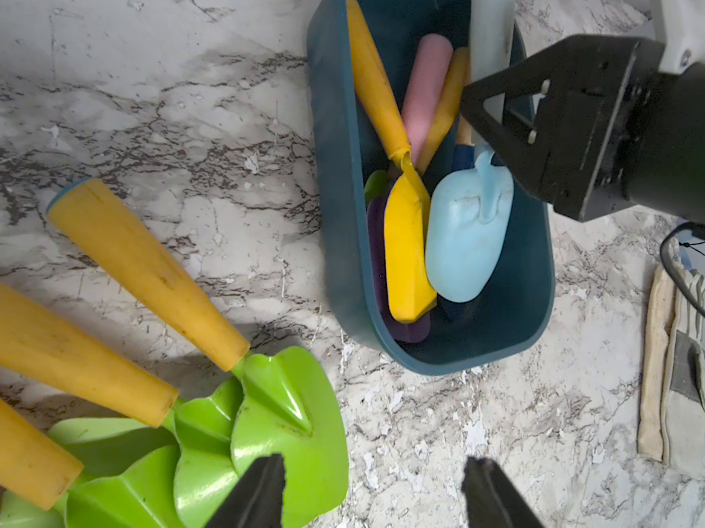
Q: If you were moving the pale blue shovel located at 467,239 instead, would you move it right or left, as the camera sees it, to put it dead centre?
a) left
b) right
A: a)
Q: In standard pixel coordinates, does the green shovels located at 291,411 have a larger x-coordinate than the yellow scoop located at 405,246?
a) no
b) yes
A: a)
Q: To put the yellow scoop located at 405,246 on the opposite side of the green shovels located at 291,411 in the camera's view, should it be moved left or right?
a) right
b) left
A: b)
